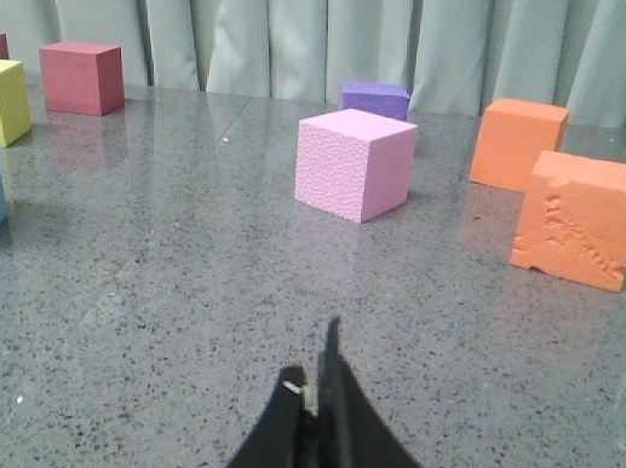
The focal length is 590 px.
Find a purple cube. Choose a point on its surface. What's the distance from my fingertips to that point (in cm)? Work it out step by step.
Where the fingertips would meet: at (320, 410), depth ≈ 11.7 cm
Purple cube: at (383, 98), depth ≈ 52.4 cm
Forward = object depth − fingertip depth = 52.4 − 11.7 = 40.7 cm
Right of the fingertips ≈ 6.5 cm
Down from the fingertips ≈ -16.2 cm
Distance = √(forward² + right² + down²) = √(40.7² + 6.5² + (-16.2)²) = 44.3 cm
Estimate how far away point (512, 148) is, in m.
0.483
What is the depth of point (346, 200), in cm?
41.1
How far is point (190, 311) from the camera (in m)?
0.296
